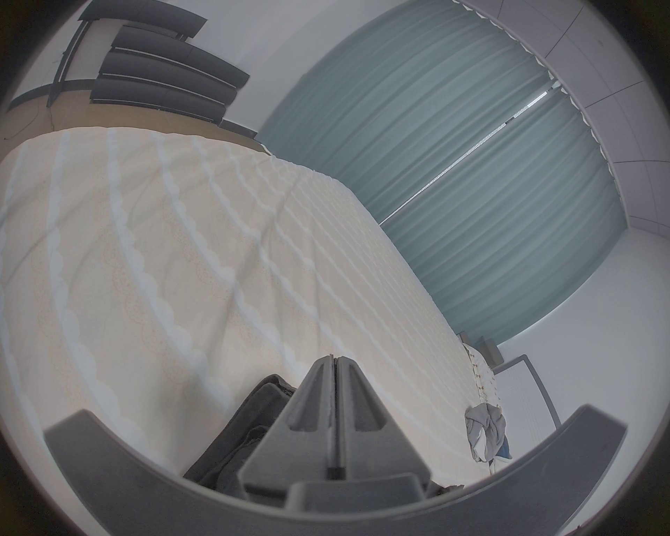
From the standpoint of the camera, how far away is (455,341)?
102.2 centimetres

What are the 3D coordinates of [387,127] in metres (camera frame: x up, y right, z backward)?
(1.154, 0.430, -1.218)

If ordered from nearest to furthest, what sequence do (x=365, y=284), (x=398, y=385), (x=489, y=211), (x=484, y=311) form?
1. (x=398, y=385)
2. (x=365, y=284)
3. (x=489, y=211)
4. (x=484, y=311)

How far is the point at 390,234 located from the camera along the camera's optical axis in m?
1.48

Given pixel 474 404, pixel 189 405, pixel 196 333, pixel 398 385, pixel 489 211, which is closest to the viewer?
pixel 189 405

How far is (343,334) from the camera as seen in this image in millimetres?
274

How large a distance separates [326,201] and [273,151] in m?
1.65

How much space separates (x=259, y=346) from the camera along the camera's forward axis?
166mm

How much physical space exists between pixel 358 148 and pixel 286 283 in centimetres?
154.0

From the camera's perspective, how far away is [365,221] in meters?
0.92

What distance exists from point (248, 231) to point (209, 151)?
7.50 inches

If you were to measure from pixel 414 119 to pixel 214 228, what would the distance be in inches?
65.34

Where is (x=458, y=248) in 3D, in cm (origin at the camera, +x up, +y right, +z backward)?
(15.8, 101.6, -130.7)

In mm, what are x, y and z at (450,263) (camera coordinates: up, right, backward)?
(36, 970, -1361)

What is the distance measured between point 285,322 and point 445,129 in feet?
5.62

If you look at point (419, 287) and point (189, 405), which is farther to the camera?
point (419, 287)

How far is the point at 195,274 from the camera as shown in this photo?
0.514 ft

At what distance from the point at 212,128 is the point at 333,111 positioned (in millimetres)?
1136

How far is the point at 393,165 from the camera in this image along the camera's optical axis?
1.31 metres

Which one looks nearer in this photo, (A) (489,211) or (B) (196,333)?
(B) (196,333)

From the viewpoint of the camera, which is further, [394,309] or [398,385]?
[394,309]

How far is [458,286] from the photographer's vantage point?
4.537ft

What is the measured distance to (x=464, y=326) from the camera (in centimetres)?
145.6
